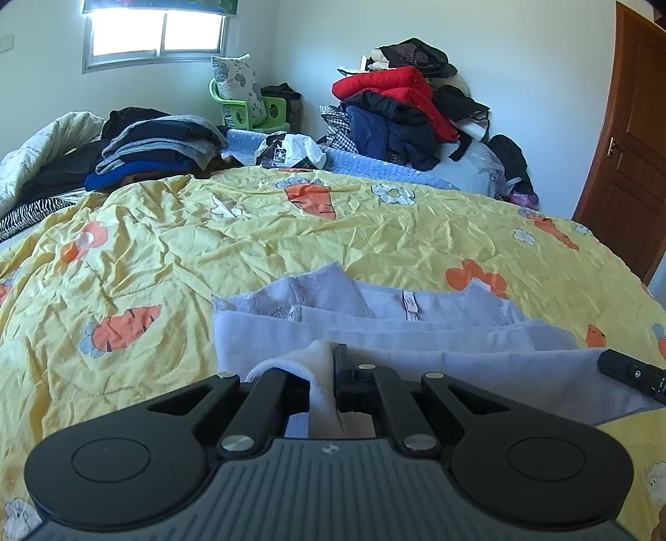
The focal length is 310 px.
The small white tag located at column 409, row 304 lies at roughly 33 cm from the camera.
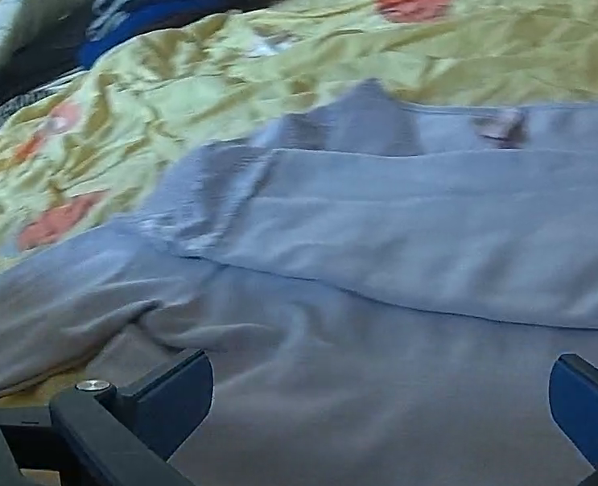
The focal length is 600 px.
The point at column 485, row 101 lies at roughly 34 cm from the camera.
